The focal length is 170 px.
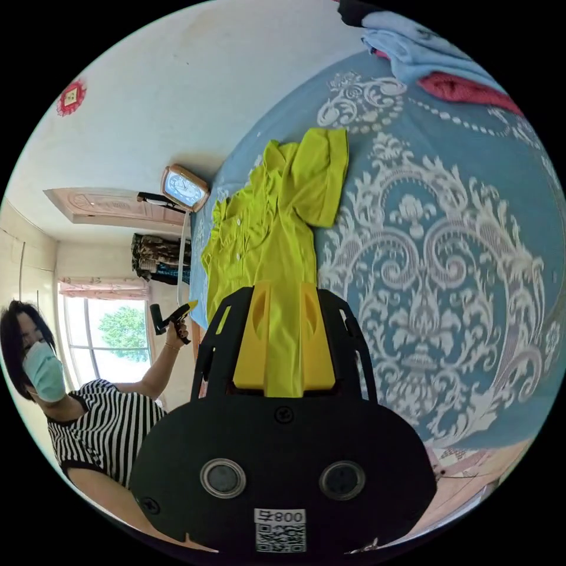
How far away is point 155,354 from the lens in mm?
2492

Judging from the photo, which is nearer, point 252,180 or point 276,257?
point 276,257

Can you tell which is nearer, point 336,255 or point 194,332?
point 336,255

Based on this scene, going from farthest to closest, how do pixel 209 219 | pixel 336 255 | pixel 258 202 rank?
1. pixel 209 219
2. pixel 258 202
3. pixel 336 255

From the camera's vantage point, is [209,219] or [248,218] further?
[209,219]

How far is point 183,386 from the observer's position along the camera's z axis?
108.27 inches

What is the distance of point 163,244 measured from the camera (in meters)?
1.887

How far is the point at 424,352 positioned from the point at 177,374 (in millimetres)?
3932

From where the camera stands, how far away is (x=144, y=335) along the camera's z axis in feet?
8.110

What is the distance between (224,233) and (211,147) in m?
0.560

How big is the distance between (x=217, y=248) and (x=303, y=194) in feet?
1.506

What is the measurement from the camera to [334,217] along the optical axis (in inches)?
9.79

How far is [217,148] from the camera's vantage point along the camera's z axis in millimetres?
654

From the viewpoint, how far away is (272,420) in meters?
0.042

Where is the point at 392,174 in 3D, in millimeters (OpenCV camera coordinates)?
(154, -159, 173)

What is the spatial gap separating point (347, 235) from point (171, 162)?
1113mm

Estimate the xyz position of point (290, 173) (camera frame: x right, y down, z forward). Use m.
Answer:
(0.013, -0.234, 0.298)

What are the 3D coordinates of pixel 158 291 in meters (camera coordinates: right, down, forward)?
(-2.305, 0.100, 2.507)

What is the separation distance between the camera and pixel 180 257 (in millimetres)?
1095

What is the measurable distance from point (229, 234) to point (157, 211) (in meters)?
1.582

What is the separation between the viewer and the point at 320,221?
0.861 ft

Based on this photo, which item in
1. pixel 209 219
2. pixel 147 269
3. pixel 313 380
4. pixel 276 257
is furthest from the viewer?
pixel 147 269

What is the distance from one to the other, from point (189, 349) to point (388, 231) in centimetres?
374.5
